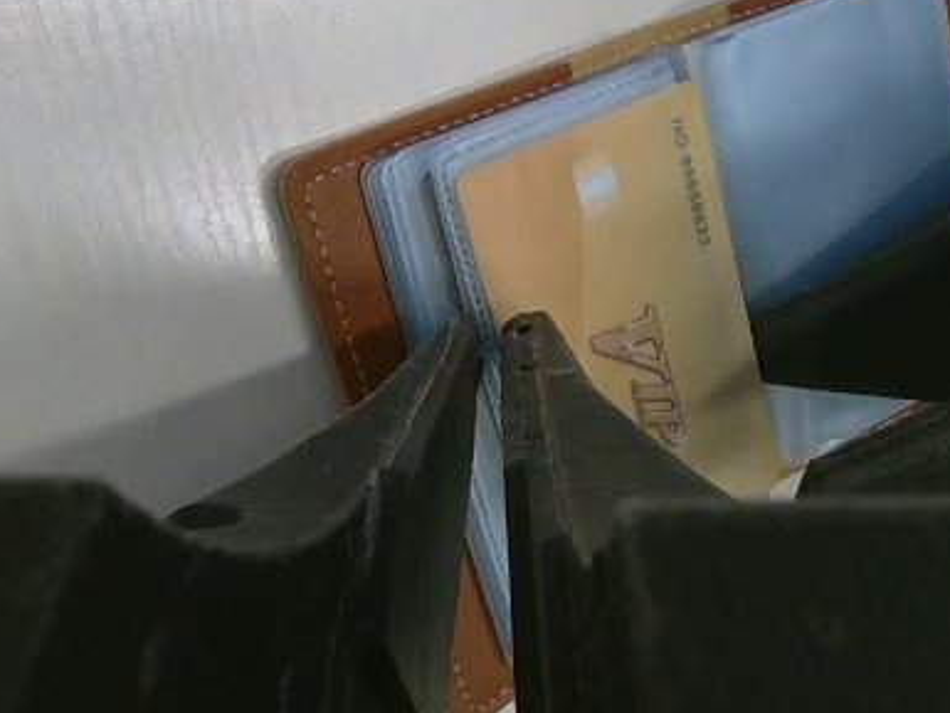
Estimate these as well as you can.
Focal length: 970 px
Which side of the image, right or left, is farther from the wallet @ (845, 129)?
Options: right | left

left

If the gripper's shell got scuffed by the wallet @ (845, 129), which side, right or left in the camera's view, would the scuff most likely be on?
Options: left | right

right

